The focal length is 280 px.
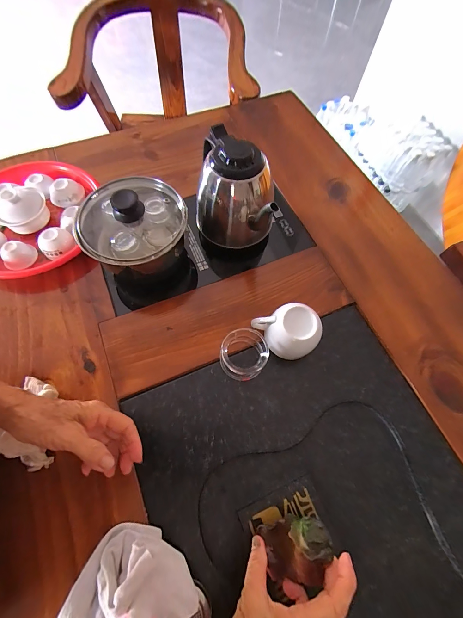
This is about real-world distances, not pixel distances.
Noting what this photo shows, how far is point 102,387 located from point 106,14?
129.6 centimetres

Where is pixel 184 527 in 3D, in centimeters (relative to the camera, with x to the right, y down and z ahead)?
(-5.7, 26.2, 33.1)

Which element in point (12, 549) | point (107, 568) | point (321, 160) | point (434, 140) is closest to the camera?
point (107, 568)

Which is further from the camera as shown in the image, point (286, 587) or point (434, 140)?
point (434, 140)

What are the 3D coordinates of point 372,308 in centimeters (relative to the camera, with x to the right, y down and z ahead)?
(23.4, -0.1, 45.8)

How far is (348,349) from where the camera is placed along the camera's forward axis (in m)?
0.434

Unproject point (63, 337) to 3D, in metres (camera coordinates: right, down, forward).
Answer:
(-0.257, 0.044, 0.423)

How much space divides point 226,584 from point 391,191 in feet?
5.188

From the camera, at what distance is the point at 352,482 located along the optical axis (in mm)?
365

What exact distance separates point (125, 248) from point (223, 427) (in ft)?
0.945

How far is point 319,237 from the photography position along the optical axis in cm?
52.0

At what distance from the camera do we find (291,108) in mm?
666

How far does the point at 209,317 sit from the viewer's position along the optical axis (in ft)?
1.464

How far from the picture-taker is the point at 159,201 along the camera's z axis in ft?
1.385

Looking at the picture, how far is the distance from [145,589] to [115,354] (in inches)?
10.62

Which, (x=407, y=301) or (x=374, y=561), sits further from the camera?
(x=407, y=301)

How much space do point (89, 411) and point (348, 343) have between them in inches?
14.59

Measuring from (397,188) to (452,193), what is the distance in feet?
0.727

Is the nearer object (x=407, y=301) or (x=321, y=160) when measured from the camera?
(x=407, y=301)

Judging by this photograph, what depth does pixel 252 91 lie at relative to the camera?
0.855 meters

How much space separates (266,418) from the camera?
383 mm

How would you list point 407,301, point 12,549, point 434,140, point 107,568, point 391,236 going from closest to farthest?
point 107,568 < point 12,549 < point 407,301 < point 391,236 < point 434,140

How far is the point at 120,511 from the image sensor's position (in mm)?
338
